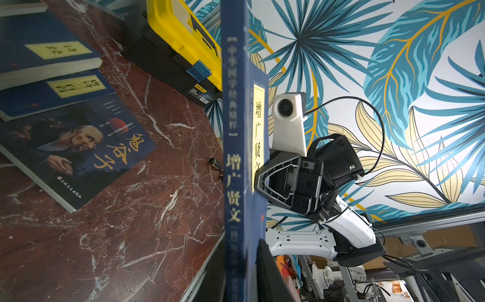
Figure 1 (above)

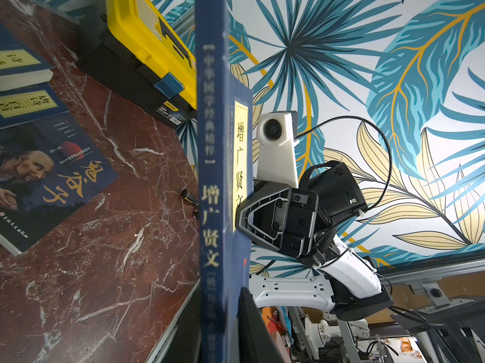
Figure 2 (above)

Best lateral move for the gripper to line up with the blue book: left.
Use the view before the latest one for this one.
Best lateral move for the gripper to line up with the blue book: left.
